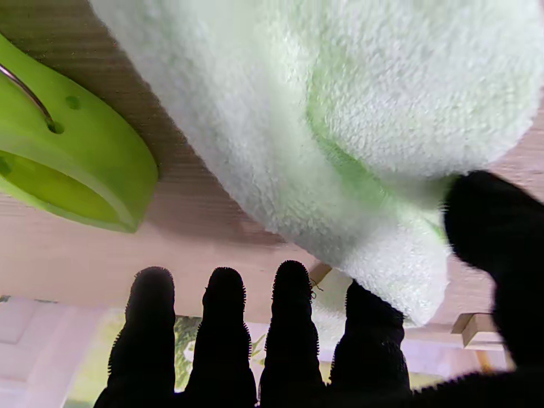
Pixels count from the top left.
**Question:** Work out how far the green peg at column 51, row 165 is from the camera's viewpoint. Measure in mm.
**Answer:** About 105 millimeters.

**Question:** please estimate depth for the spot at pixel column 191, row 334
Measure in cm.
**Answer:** Roughly 42.9 centimeters.

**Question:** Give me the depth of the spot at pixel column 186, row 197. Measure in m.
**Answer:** Somewhere near 0.163 meters.

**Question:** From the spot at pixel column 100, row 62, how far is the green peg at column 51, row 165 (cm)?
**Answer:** It comes to 3.6 centimeters.

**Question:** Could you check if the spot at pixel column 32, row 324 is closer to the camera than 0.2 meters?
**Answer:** No.

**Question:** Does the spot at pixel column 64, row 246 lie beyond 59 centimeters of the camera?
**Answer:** No.

